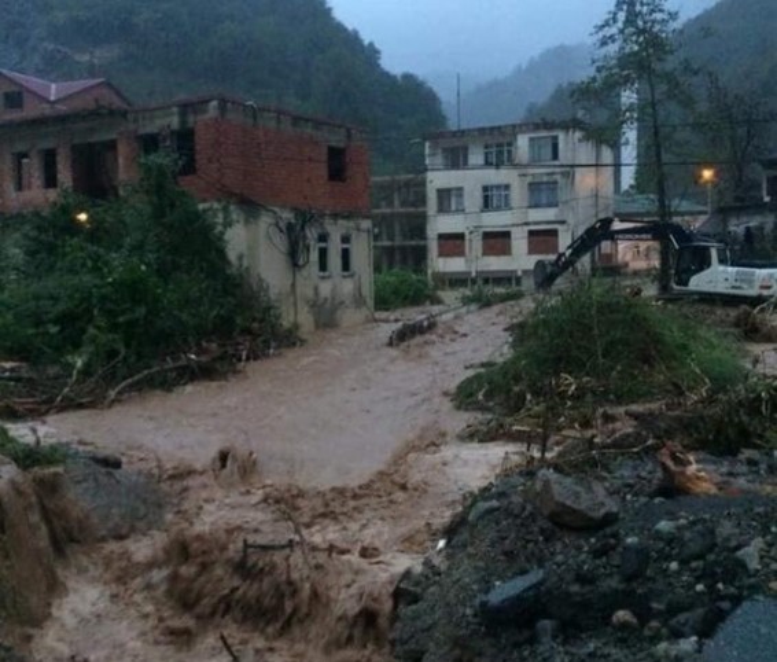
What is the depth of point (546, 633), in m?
7.387
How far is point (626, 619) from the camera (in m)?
7.172
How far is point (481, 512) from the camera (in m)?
9.539
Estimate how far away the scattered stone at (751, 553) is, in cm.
721.9
